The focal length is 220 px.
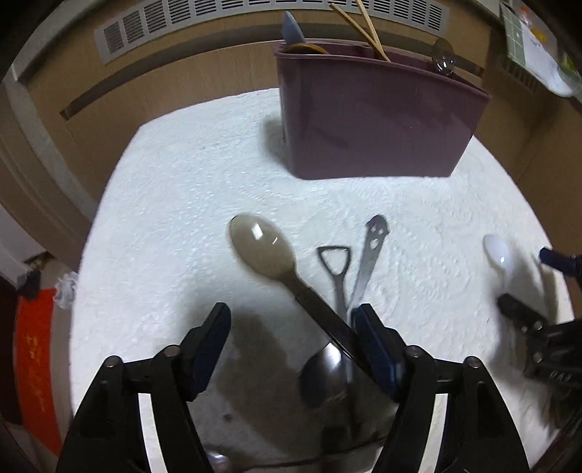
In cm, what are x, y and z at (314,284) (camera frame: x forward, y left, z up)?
(13.6, -1.4, -2.4)

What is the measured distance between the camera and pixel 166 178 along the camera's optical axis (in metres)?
0.20

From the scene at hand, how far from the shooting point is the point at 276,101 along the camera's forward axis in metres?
0.27

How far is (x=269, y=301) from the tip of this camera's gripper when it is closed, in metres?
0.01

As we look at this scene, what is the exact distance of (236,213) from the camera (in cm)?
16.7

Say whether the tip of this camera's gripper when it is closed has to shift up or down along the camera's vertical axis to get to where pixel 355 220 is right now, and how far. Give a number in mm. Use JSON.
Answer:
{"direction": "up", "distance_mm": 54}

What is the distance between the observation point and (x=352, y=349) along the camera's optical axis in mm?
111

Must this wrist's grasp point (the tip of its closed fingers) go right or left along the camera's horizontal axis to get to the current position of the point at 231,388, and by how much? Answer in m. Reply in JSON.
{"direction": "left", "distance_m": 0.034}

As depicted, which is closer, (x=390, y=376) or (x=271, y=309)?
(x=390, y=376)

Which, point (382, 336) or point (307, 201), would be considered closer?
point (382, 336)

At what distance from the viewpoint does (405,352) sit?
0.235 feet

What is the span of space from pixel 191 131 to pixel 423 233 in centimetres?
28.6

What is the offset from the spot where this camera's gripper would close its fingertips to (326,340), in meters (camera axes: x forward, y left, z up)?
(-0.014, -0.020, -0.018)

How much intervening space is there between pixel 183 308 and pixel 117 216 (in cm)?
13.4

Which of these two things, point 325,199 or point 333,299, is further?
point 325,199

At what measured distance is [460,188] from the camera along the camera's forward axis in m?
0.18

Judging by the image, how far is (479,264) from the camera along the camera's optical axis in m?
0.14

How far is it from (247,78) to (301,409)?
1.327 ft

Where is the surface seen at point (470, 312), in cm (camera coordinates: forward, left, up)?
(11.7, -12.8, -4.8)

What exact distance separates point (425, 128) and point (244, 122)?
0.20 metres

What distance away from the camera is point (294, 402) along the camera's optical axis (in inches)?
3.91

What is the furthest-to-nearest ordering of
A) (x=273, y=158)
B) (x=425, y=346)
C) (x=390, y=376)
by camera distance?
(x=273, y=158) → (x=425, y=346) → (x=390, y=376)

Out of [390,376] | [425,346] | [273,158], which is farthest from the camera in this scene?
[273,158]

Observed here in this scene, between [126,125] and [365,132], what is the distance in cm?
40.4

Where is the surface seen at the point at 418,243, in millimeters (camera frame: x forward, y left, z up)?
(149, -95, 2)

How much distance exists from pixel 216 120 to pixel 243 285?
232 millimetres

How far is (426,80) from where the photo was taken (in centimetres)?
10.1
